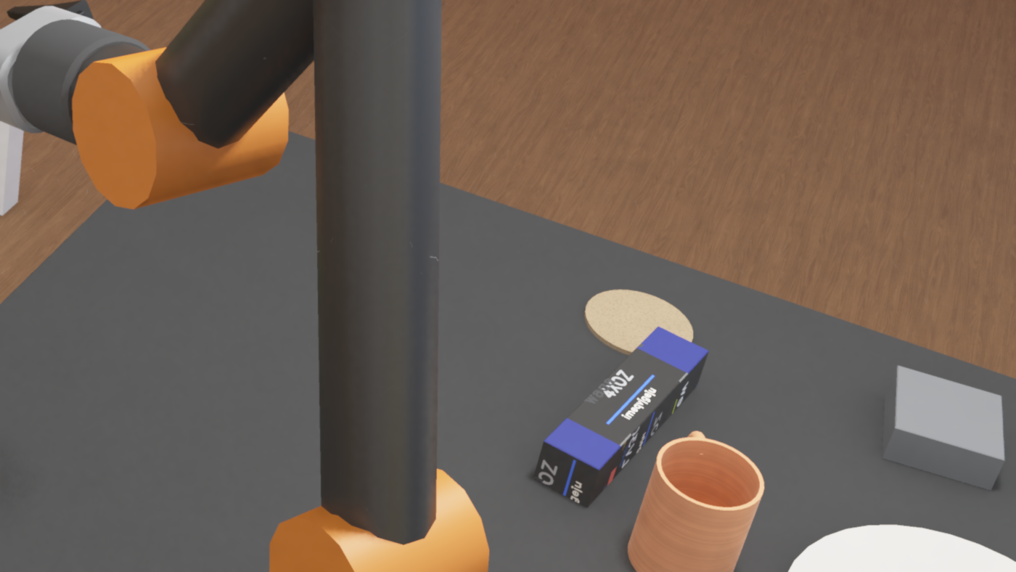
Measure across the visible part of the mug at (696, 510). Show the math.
Physical size ≈ 7.5 cm
Opposite edges: (645, 494), (749, 528)
Size in pixels = √((749 − 645)² + (528 − 494)²) = 109 px
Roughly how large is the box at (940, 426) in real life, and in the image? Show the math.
Physical size ≈ 9.7 cm
Opposite edges: (885, 410), (1004, 445)
Size in pixels = √((1004 − 885)² + (445 − 410)²) = 124 px
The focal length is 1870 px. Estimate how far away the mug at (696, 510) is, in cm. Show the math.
Distance from the camera = focal length × physical size / size in pixels = 1870 × 7.5 / 109 = 128.7 cm
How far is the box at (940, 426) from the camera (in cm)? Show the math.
Distance from the camera = focal length × physical size / size in pixels = 1870 × 9.7 / 124 = 146.3 cm
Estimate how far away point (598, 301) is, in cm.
159.5
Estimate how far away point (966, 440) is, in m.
1.49
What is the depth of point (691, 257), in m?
3.43
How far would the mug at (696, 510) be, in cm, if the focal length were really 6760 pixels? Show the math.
Distance from the camera = focal length × physical size / size in pixels = 6760 × 7.5 / 109 = 465.1 cm
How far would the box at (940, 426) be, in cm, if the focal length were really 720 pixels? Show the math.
Distance from the camera = focal length × physical size / size in pixels = 720 × 9.7 / 124 = 56.3 cm
